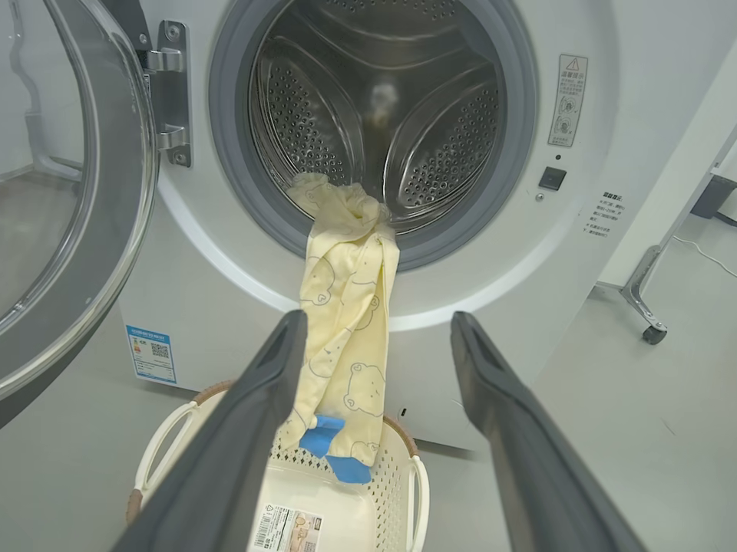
Of pixel <147, 200> and pixel <356, 414>, the lower depth value goes to pixel <147, 200>.
The actual distance between pixel <516, 249> and the large round washing machine door located at <1, 230> is close to 478 millimetres.
Of pixel <54, 326> and pixel <672, 412>, the more distant from the viewpoint is pixel <672, 412>.
Pixel <54, 326> and pixel <147, 200> sit about 109 millimetres from each other.
The camera sees pixel <240, 102> at a depth of 404 millimetres.
Measured from the camera, the large round washing machine door located at <1, 230> is 272 millimetres away.
